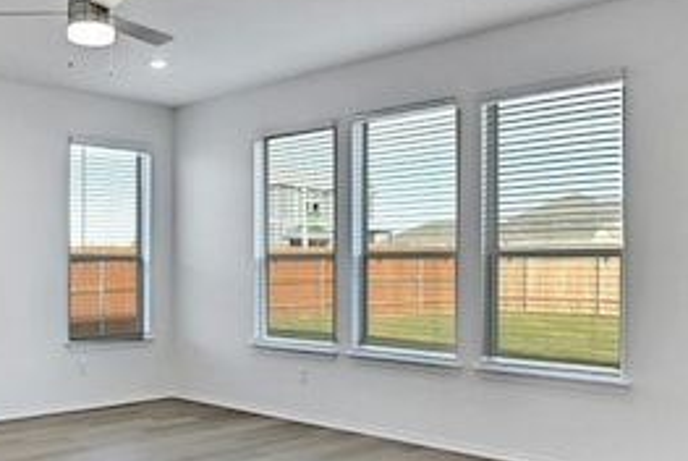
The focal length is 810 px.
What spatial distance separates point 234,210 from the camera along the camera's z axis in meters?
6.96

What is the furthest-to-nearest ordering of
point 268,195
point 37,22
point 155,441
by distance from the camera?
point 268,195 → point 155,441 → point 37,22

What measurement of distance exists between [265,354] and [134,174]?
78.8 inches

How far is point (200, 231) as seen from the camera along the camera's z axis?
7202 millimetres

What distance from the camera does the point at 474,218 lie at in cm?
557

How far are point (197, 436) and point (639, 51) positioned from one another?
12.0 feet

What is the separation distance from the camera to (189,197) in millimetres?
7280

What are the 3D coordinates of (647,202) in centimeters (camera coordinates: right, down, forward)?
(160, -14, 493)

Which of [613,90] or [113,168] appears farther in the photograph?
[113,168]

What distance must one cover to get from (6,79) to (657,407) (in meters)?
4.95

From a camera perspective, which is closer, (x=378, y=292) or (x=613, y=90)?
(x=613, y=90)

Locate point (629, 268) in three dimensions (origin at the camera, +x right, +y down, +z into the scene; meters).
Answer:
(1.53, 0.22, 4.98)

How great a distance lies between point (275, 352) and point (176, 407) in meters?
1.03

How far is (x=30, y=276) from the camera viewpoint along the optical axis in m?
6.19

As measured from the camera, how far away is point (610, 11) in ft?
16.6

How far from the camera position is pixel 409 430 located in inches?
230

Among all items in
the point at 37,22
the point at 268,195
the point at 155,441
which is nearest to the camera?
the point at 37,22

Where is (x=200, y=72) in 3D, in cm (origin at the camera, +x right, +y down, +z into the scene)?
(-111, -120, 612)

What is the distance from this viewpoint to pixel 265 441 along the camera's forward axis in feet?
18.6

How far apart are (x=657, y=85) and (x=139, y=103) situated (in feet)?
13.5

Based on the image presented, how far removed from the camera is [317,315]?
6534mm

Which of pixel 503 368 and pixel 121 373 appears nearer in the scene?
pixel 503 368

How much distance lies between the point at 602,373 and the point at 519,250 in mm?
875
